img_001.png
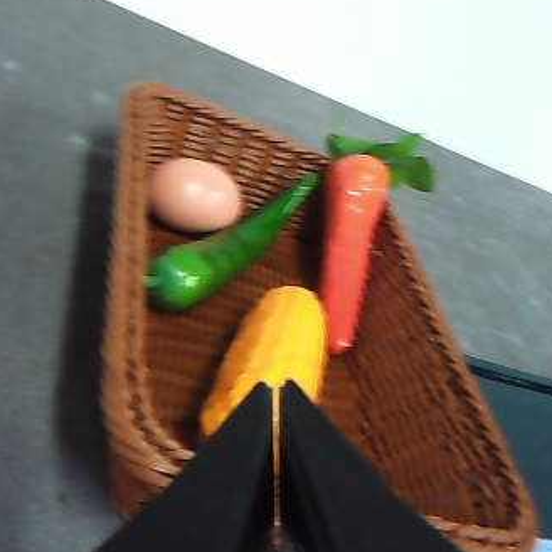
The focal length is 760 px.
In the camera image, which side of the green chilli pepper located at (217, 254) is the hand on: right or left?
Right.
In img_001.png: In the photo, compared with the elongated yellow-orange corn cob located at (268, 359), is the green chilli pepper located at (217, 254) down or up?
Up.
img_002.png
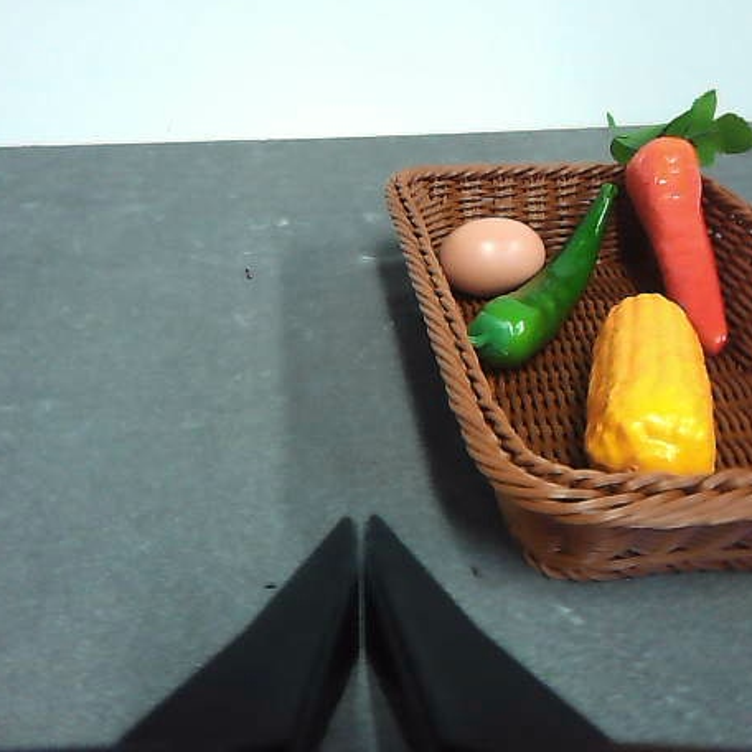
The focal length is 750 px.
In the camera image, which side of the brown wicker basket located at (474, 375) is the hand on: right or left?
Left.
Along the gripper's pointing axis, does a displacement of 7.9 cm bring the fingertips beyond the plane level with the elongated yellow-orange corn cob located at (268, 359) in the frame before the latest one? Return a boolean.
False
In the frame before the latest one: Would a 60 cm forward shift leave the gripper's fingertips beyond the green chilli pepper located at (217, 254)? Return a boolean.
True
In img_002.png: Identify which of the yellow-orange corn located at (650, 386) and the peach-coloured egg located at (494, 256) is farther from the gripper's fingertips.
The peach-coloured egg.
